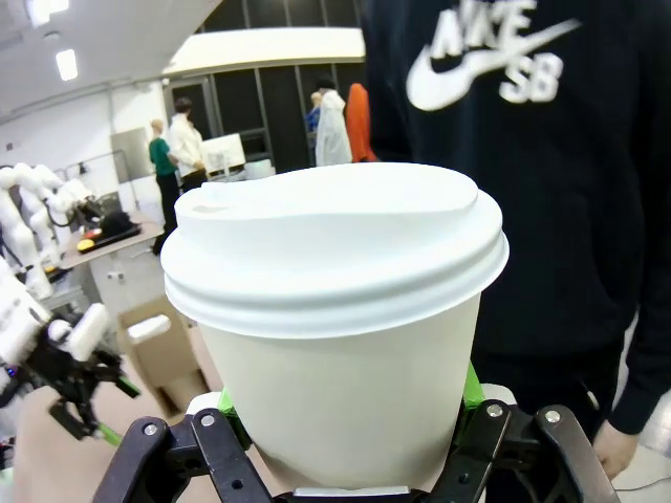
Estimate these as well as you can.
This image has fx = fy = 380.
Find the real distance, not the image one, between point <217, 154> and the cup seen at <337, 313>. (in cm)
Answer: 515.8 cm
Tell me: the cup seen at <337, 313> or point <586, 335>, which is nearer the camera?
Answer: The cup seen at <337, 313>
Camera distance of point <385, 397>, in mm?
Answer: 77 mm
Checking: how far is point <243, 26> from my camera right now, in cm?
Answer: 554.0 cm
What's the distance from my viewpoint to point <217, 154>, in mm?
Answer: 4777 mm
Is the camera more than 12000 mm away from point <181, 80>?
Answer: Nope
